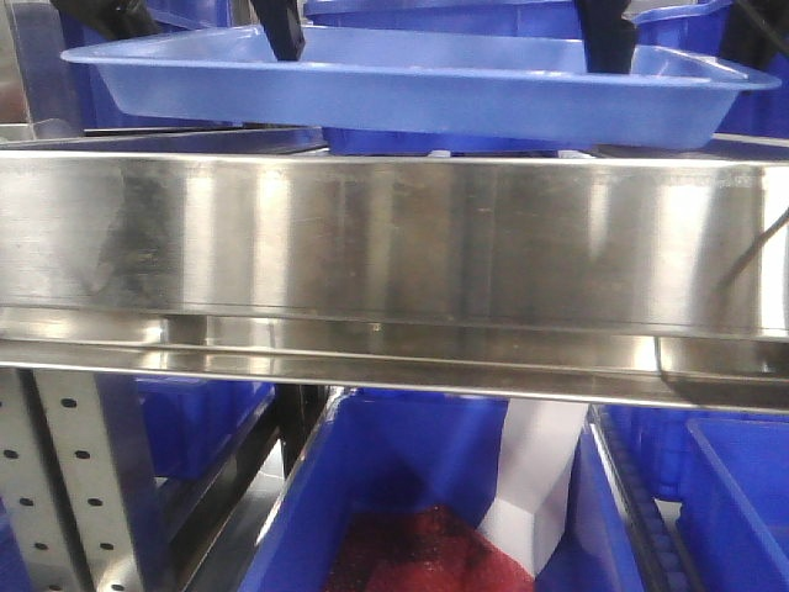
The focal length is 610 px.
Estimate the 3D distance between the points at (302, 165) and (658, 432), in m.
0.846
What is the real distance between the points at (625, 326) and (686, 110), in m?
0.093
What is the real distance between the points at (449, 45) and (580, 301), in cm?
30.9
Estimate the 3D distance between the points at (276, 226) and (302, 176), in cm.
2.3
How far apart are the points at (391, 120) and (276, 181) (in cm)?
6.7
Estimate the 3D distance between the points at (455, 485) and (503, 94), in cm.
72.4
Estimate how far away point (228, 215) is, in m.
0.253
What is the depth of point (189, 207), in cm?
25.4
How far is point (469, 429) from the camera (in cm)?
85.5
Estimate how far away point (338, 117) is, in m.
0.284
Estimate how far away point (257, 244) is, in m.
0.255
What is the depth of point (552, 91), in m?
0.256
